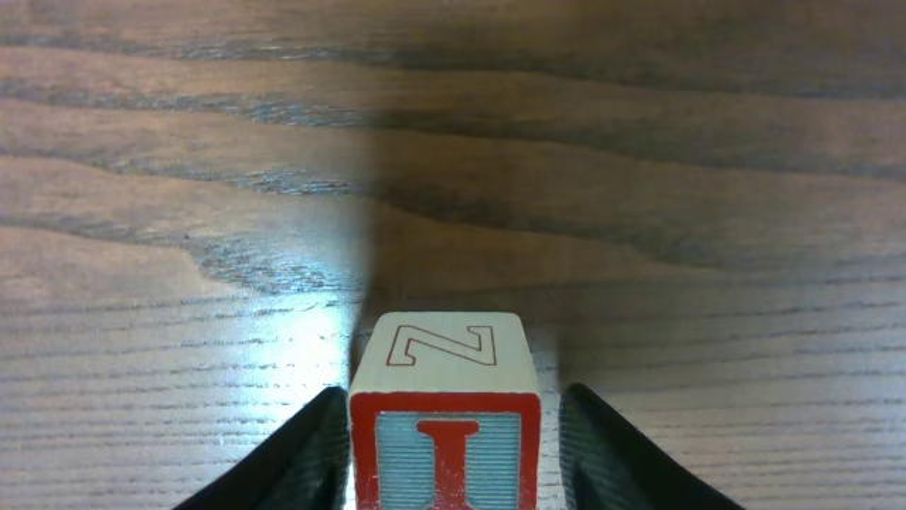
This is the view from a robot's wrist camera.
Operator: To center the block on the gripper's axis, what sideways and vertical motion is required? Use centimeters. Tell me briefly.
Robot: It needs 0.0 cm left and 2.3 cm up.
